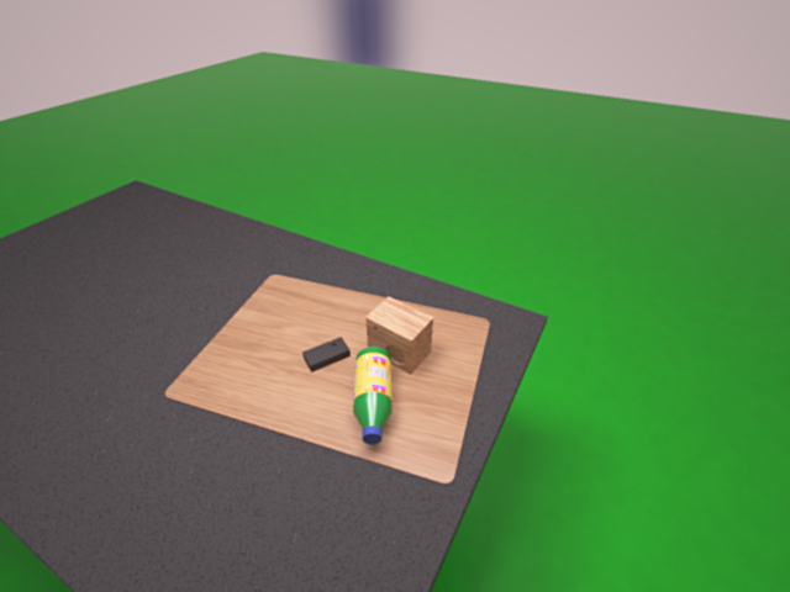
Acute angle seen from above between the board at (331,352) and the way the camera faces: 60 deg
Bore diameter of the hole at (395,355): 45 millimetres
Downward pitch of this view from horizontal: 40 deg
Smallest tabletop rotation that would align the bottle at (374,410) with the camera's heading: 1 deg
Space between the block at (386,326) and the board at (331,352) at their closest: 33 millimetres
